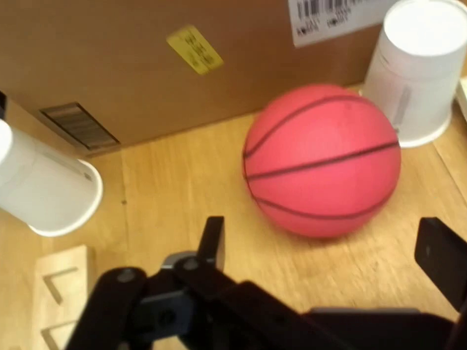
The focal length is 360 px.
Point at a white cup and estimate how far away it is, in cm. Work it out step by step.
Pixel: (413, 83)
Opposite edges: (371, 58), (458, 81)
Size in the image = sqrt((458 - 371)^2 + (81 - 58)^2) = 90 px
Real size: about 7.0 cm
Depth = focal length * real size / size in the image = 360 * 7.0 / 90 = 28.0 cm
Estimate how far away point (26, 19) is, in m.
0.244
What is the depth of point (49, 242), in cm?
36.8
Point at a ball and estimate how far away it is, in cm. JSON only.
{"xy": [321, 162], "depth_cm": 23.1}
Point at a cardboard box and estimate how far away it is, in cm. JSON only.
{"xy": [134, 88], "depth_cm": 32.1}
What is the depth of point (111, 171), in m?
0.390
